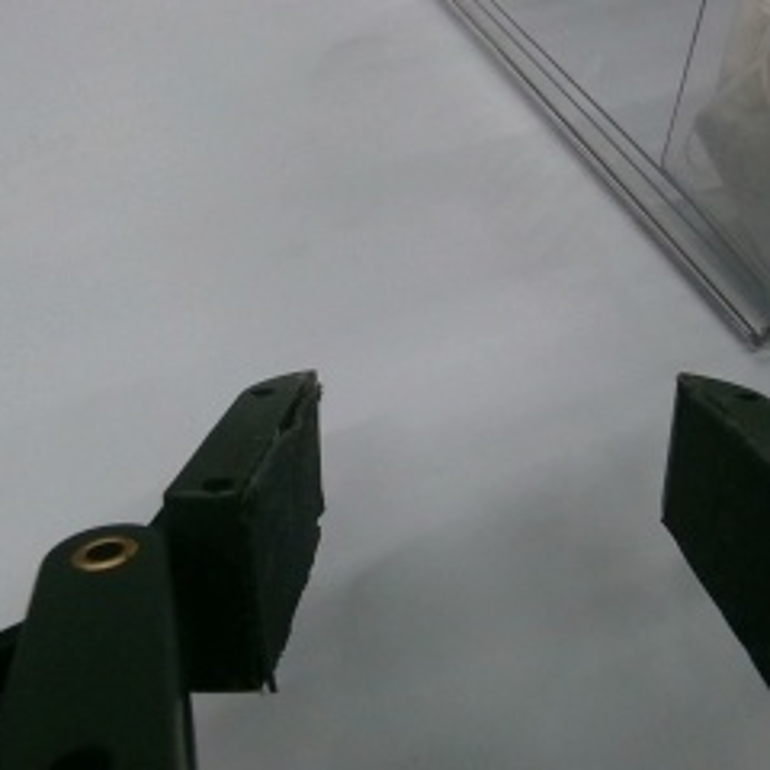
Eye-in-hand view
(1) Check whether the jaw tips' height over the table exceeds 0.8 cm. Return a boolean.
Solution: true
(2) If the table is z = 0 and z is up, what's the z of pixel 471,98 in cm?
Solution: 0.0
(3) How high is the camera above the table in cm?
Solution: 11.4
